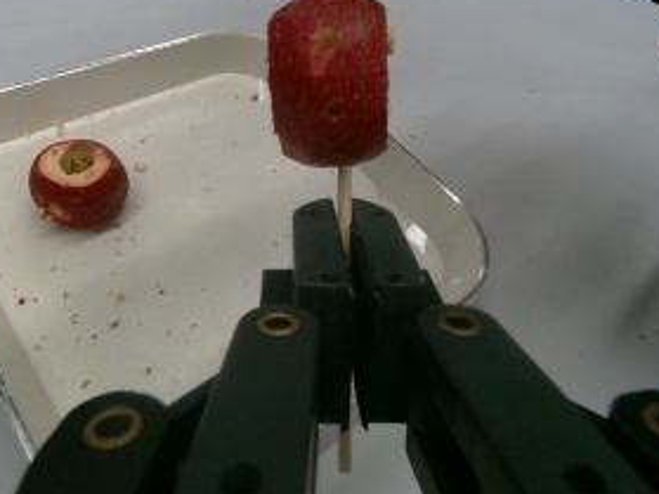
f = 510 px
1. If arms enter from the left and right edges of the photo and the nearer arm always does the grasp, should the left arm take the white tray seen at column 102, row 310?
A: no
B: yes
B
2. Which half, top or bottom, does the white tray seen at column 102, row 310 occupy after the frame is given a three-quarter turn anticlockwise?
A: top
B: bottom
A
